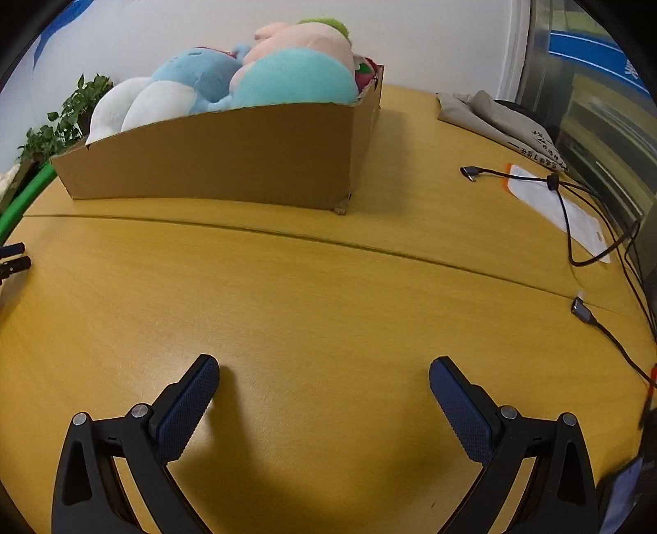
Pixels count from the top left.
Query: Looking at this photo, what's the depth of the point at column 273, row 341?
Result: approximately 12.2 cm
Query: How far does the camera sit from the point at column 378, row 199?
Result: approximately 19.1 cm
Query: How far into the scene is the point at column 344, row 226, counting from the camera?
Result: approximately 17.1 cm
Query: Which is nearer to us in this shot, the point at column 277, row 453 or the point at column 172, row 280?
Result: the point at column 277, row 453
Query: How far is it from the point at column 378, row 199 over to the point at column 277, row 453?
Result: approximately 18.4 cm
